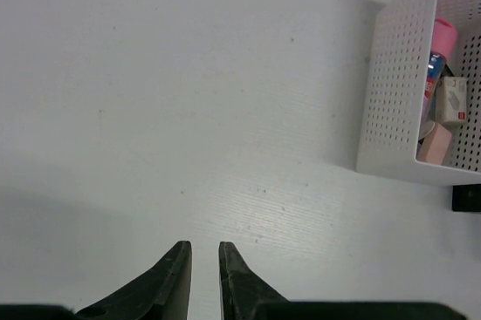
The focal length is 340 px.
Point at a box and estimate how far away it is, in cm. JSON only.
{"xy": [450, 92], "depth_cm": 39.2}
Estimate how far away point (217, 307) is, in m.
0.388
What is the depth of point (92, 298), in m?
0.368
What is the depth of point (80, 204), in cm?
36.6
